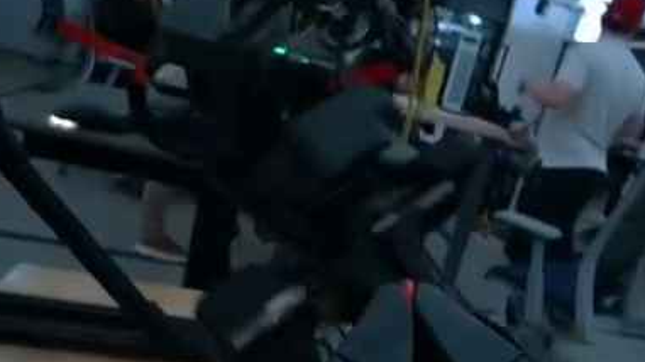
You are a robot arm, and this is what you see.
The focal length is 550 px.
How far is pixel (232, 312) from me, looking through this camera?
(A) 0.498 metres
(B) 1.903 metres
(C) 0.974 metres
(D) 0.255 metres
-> D
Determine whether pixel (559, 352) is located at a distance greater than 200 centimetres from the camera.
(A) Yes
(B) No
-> A
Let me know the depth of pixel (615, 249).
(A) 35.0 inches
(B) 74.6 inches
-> B
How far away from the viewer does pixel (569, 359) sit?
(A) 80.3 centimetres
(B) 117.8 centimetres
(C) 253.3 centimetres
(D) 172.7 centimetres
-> C
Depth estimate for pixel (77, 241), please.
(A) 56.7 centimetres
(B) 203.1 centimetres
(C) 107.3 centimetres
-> A
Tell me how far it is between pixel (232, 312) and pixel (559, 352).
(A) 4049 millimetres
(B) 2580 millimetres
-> B
